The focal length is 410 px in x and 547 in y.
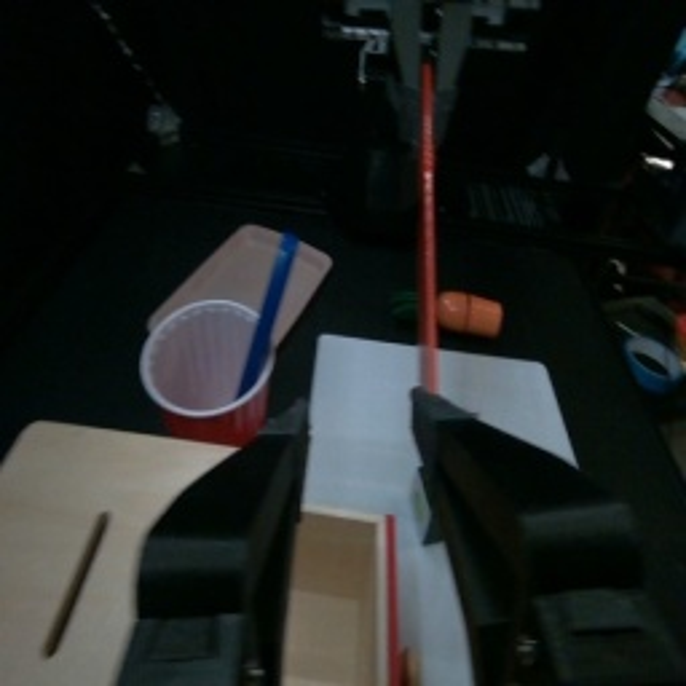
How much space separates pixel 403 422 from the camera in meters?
0.487

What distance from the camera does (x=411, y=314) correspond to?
0.586 metres

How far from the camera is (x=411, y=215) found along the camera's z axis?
708 millimetres

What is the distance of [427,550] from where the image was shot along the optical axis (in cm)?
39.3
